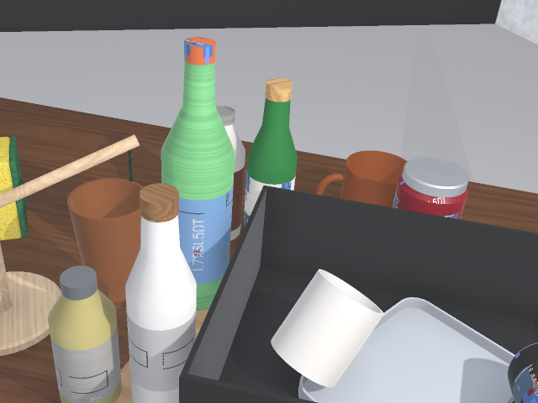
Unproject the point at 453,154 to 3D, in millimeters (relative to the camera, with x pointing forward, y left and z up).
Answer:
(2656, -803, 207)

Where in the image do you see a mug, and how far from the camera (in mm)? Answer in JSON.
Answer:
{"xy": [325, 329], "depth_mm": 564}

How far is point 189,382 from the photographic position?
1.516 feet

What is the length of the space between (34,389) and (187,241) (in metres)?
0.205

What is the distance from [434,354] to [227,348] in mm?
224

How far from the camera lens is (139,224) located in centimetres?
59.7

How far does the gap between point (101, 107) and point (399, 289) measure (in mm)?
2307

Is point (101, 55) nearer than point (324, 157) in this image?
No

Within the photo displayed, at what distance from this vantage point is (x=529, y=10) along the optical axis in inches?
166.77

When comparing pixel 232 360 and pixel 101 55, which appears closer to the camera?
pixel 232 360

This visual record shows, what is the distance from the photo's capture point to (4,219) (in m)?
0.658

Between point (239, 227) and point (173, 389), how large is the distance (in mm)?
308

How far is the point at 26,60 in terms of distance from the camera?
3210 millimetres

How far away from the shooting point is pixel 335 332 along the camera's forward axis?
0.563 meters

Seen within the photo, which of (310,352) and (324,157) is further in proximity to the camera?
(324,157)

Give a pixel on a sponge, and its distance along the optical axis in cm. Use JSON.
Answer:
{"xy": [7, 181], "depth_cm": 63.6}

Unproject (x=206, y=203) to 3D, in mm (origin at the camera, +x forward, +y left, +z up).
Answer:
(622, 64, -2)

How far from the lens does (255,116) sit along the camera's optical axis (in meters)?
2.831

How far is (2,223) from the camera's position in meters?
0.659
